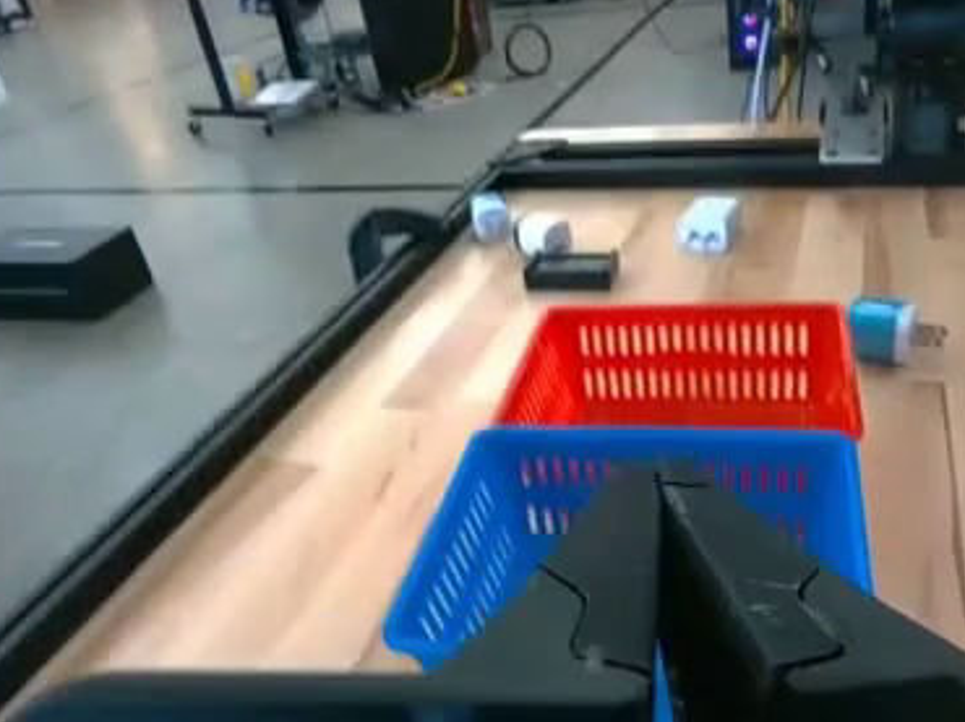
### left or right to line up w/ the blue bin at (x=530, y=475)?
left

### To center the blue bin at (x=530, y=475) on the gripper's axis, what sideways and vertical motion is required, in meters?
It's 0.03 m to the left and 0.12 m down.

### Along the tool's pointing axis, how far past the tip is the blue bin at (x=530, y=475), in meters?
About 0.22 m, forward only.

